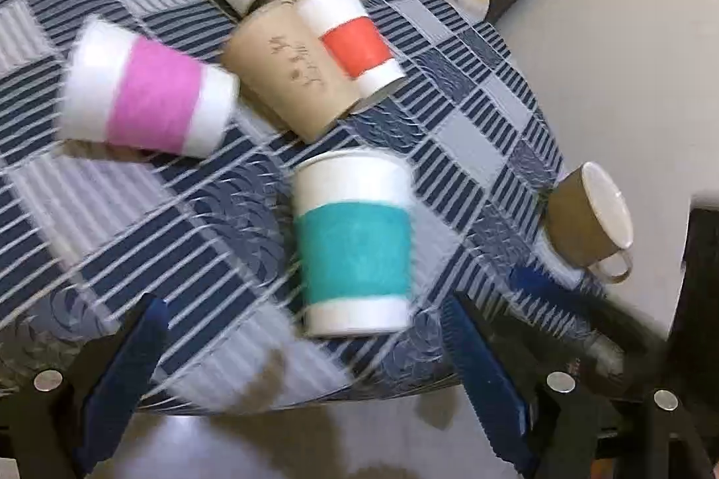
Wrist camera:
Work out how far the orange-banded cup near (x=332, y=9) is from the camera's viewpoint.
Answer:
29 centimetres
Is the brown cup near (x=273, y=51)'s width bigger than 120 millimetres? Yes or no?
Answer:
no
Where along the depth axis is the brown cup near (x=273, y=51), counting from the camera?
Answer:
25 centimetres
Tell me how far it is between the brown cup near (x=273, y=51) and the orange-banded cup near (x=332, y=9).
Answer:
7 centimetres
